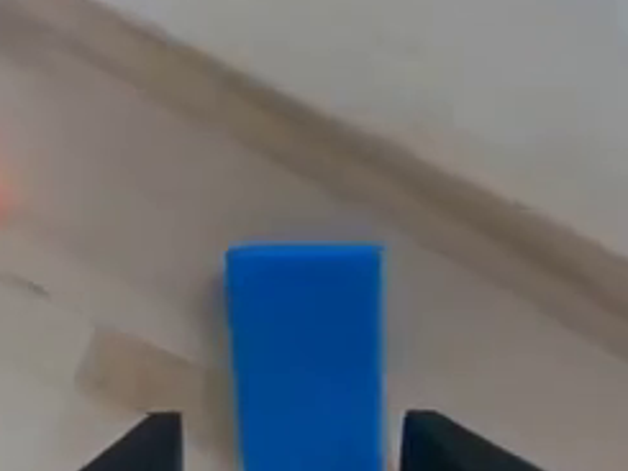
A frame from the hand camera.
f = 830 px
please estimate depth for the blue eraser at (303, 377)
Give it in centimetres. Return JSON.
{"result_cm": 12.2}

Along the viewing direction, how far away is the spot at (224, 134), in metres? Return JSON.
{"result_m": 0.114}

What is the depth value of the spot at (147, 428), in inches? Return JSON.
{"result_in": 3.8}

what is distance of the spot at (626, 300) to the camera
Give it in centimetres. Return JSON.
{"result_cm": 11.8}

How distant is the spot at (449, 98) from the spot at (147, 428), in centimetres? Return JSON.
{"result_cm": 5.6}

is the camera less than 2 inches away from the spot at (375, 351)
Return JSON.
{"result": false}

